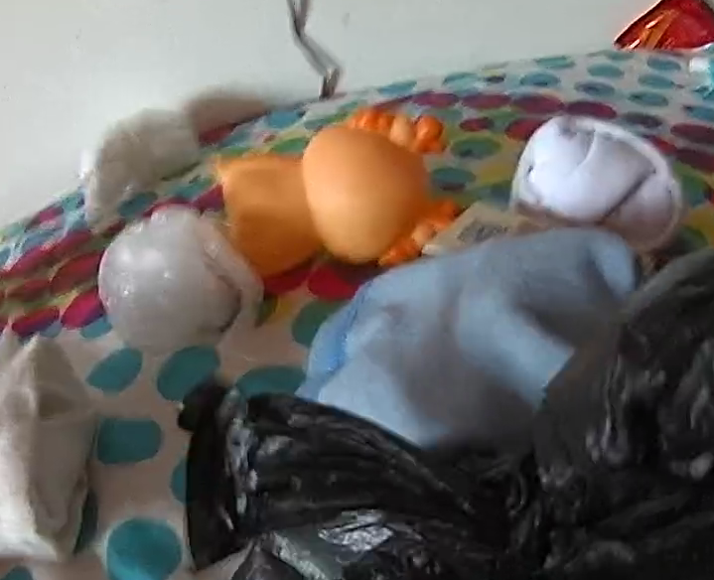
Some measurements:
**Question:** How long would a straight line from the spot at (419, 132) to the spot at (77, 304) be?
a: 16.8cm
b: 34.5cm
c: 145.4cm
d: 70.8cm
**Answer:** a

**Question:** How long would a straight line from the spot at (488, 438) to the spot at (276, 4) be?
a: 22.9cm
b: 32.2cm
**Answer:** b

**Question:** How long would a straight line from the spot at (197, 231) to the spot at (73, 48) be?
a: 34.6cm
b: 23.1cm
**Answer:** b

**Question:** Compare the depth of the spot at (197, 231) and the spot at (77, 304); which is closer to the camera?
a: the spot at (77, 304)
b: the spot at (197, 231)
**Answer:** b

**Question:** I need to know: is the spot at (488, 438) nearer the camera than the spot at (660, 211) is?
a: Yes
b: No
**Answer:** a

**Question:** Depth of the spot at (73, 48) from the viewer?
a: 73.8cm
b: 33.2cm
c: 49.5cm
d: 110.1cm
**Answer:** b

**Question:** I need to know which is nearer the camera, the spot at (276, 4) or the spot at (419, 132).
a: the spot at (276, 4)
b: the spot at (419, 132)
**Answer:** b

